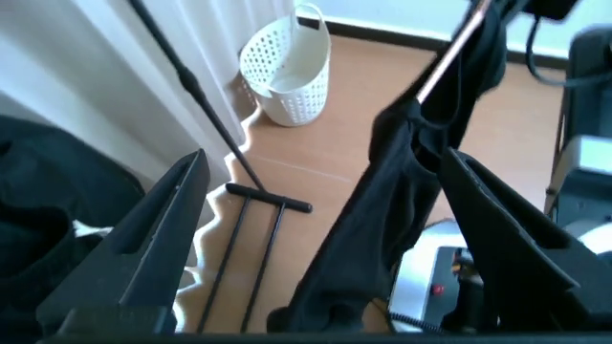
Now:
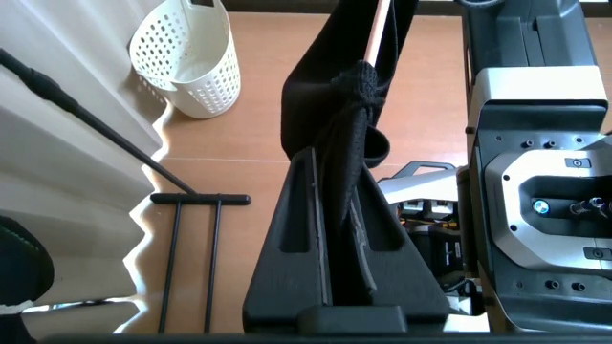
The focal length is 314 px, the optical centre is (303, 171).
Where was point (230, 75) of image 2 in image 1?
[319, 93]
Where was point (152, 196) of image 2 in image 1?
[227, 185]
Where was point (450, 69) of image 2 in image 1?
[542, 124]
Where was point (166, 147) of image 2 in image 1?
[248, 145]
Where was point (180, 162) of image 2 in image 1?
[257, 161]
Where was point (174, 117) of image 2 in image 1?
[260, 119]
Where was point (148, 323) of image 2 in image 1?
[200, 294]
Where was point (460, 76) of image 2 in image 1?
[550, 134]
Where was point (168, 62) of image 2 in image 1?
[267, 71]
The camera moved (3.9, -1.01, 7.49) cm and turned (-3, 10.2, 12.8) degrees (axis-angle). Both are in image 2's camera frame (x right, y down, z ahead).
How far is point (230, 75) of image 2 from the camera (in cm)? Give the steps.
Same point in image 1: (319, 93)
Lens distortion: small
Corrected for the turn = (319, 93) rotated by (3, -10.2, -12.8) degrees = (243, 79)
Parallax in x = 243 - 230 = 13 px
Pixels from centre = 243 - 303 = -60 px
Depth = (focal length · move right - pixels from centre · move ahead) / parallax = (314 · 3.9 - (-60) · 7.49) / 13 = (1224.6 - (-449.4)) / 13 = 1674 / 13 = 128.8 cm
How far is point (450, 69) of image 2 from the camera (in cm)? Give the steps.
Same point in image 1: (542, 124)
Lens distortion: small
Corrected for the turn = (542, 124) rotated by (3, -10.2, -12.8) degrees = (450, 72)
Parallax in y = 72 - 69 = 3 px, too small to triangulate
Depth ≈ 143.1 cm
